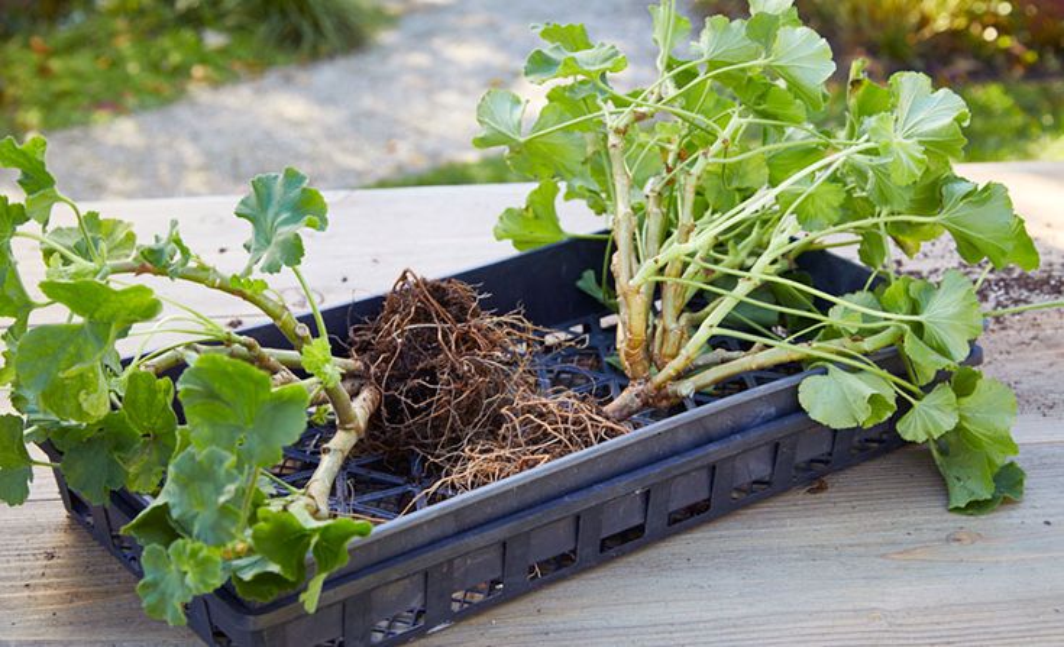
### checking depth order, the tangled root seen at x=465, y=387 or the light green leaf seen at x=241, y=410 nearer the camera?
the light green leaf

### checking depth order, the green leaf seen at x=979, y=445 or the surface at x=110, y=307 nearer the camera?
the surface at x=110, y=307

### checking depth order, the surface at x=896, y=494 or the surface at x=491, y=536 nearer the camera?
the surface at x=491, y=536

